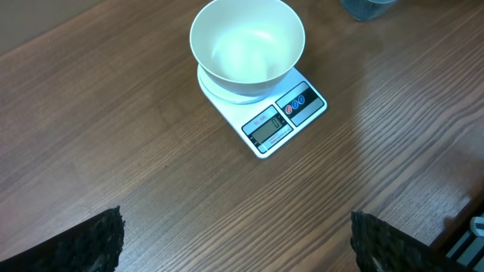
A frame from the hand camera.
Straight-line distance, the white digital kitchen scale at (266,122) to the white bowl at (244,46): 5 inches.
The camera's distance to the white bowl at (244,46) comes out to 17 inches.
